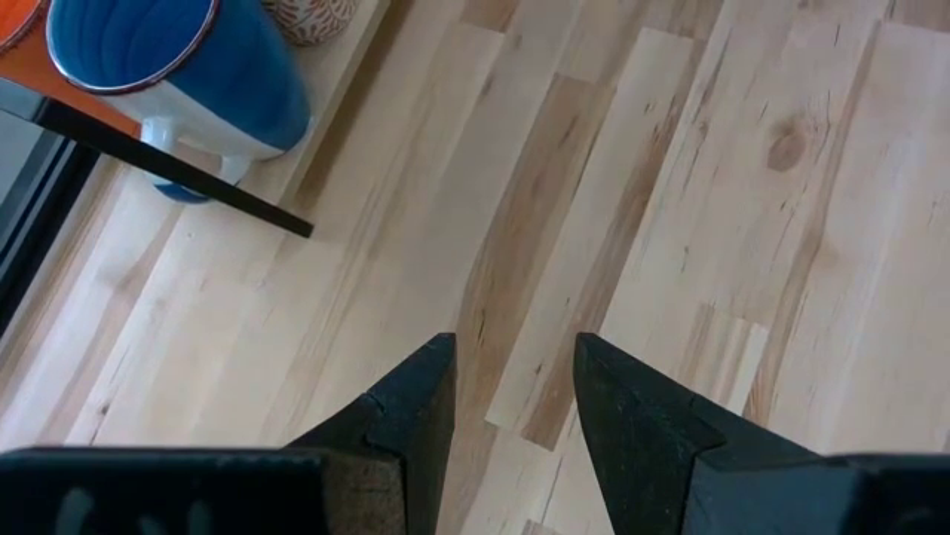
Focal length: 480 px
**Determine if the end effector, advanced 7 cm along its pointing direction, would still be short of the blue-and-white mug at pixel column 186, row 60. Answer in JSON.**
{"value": true}

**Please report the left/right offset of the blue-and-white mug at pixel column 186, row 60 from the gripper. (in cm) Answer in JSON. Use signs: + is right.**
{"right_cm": -13.2}

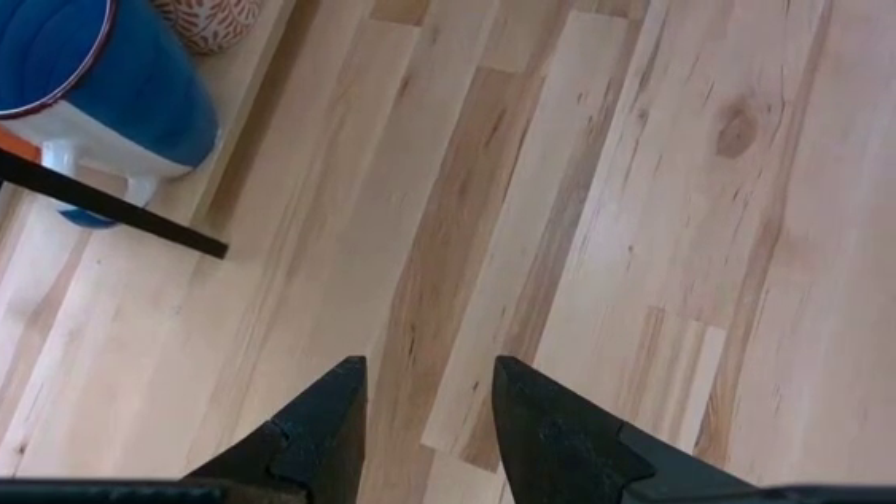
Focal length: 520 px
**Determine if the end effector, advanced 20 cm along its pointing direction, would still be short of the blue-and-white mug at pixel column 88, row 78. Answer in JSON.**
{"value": false}

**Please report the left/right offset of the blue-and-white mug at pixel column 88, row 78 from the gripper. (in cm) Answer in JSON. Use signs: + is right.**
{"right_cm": -13.0}

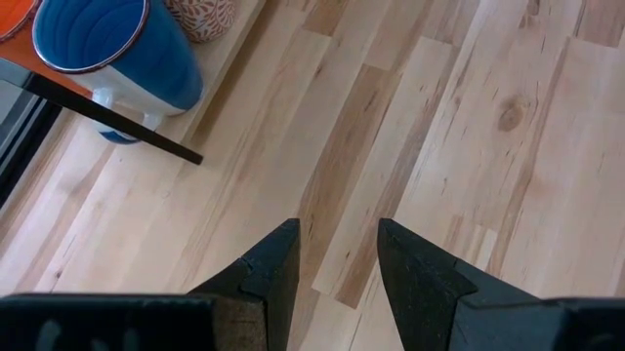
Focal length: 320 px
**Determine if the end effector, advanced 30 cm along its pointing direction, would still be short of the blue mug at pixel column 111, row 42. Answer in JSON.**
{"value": false}

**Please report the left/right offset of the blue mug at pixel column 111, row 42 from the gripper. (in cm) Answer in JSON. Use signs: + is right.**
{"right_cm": -17.2}

